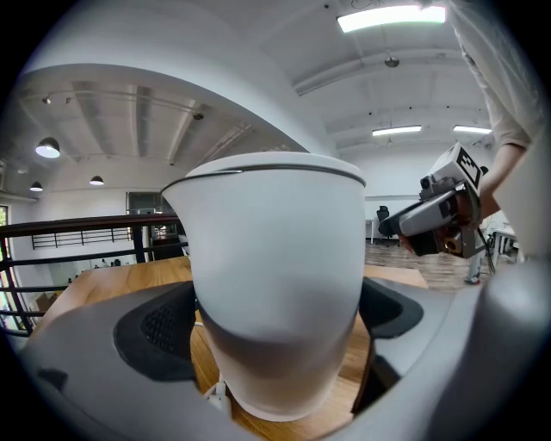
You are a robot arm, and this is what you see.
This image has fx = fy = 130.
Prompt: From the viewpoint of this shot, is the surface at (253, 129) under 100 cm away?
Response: no

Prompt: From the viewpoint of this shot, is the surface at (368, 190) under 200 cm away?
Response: no

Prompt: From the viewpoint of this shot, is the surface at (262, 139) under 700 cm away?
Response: yes

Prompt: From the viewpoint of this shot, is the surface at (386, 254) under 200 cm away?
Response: no

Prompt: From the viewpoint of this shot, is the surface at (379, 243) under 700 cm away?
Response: yes

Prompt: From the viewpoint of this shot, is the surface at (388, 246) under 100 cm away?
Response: no

